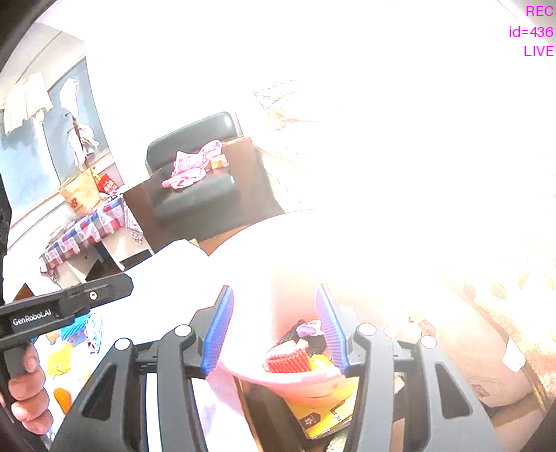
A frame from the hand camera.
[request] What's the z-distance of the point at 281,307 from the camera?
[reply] 13.7 inches
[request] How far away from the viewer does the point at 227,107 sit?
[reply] 64.3 inches
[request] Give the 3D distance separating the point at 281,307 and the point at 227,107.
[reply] 73.1 inches
